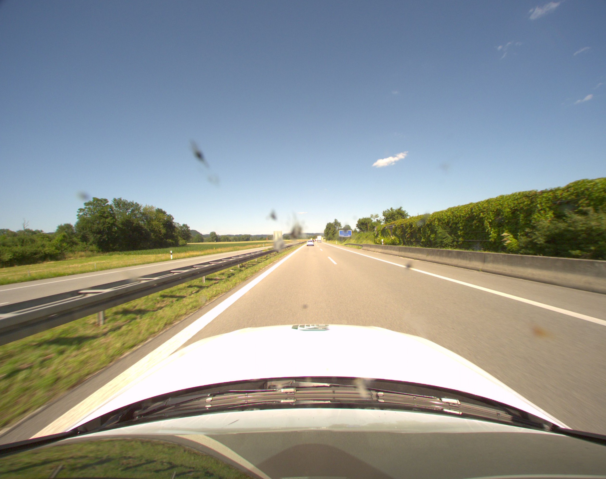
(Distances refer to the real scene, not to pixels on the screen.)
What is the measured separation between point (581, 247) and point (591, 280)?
172 centimetres

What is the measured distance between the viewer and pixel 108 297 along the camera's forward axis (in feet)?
13.0

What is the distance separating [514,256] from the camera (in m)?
8.98

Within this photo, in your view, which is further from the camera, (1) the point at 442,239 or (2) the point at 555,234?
(1) the point at 442,239

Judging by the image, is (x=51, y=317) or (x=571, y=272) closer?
(x=51, y=317)

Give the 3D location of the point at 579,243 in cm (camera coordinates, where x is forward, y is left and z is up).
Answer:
(772, -927, -18)

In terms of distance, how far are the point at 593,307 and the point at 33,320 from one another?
9798 millimetres

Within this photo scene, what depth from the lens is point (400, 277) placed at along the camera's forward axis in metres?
8.86

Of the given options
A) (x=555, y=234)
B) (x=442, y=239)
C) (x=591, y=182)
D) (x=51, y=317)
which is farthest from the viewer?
(x=442, y=239)

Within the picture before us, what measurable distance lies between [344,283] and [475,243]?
35.8 feet

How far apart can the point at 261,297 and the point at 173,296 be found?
2339mm

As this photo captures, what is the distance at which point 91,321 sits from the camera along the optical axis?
422cm

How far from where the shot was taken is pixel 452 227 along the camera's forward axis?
15.5 meters

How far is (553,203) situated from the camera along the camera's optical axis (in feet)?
29.7

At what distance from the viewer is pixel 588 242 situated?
749 cm

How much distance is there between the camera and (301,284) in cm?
761

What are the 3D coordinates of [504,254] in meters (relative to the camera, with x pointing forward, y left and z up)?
(9.45, -8.22, -0.68)

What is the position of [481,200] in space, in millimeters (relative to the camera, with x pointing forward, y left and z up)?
(12853, -9879, 2097)

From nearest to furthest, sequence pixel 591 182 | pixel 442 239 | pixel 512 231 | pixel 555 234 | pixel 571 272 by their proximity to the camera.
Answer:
pixel 571 272
pixel 591 182
pixel 555 234
pixel 512 231
pixel 442 239

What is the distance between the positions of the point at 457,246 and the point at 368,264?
23.0 ft

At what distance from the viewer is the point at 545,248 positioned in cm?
860

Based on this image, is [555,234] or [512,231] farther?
[512,231]

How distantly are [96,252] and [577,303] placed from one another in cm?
8112
